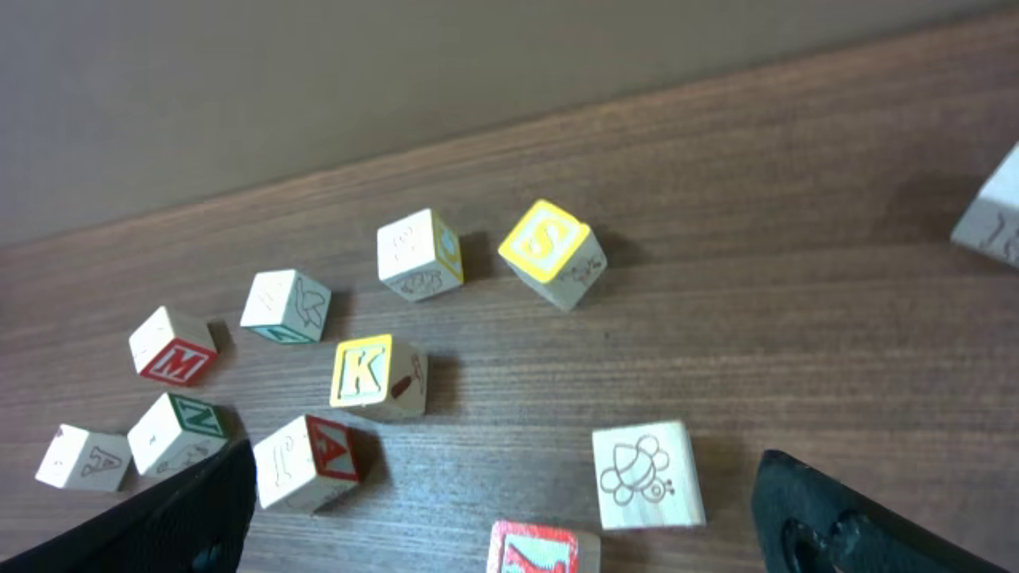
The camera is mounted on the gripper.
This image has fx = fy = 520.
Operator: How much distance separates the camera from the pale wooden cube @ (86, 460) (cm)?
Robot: 27.9 centimeters
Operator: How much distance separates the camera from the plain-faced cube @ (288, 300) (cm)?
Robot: 26.1 centimeters
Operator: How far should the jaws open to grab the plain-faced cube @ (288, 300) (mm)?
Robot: 40 millimeters
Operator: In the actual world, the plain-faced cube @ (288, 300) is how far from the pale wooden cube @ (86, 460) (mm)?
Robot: 150 millimeters
